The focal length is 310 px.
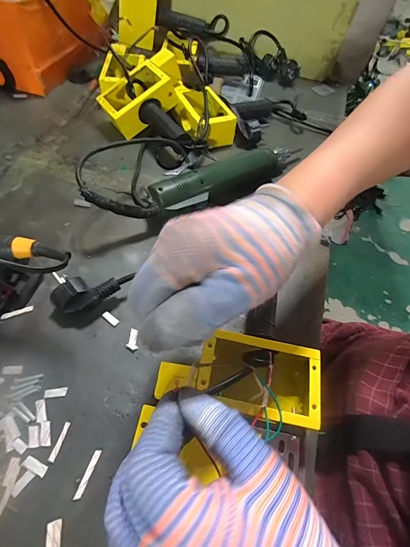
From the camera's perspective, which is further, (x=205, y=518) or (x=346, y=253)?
(x=346, y=253)

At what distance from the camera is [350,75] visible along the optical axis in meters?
0.612

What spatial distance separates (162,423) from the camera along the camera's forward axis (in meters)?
0.160

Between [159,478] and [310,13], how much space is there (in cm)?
70.6

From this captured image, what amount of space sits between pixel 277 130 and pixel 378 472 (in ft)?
1.591

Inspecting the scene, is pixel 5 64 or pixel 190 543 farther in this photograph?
pixel 5 64

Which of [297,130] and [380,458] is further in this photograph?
[297,130]

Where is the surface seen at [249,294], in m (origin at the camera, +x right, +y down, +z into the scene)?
(0.023, 0.011, 0.158)

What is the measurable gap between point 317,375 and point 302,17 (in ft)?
2.008

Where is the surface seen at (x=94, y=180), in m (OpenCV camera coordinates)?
(-0.148, -0.124, 0.412)

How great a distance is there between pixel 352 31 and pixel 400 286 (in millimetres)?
1080

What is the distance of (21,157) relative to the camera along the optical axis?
0.425 metres

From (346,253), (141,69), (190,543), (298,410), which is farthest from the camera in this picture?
(346,253)

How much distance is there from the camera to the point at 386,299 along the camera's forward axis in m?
1.265

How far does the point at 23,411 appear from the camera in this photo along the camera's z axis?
25.8 centimetres

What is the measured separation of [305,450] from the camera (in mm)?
260

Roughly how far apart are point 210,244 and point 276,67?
599 millimetres

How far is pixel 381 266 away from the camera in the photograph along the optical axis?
1.361 meters

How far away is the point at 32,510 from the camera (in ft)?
0.739

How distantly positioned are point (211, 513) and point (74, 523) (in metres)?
0.153

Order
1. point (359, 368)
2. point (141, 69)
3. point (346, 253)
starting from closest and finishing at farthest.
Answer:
point (359, 368) → point (141, 69) → point (346, 253)

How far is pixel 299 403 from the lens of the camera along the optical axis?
0.913 ft

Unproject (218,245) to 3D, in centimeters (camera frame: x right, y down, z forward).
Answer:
(0.7, -1.4, 15.5)
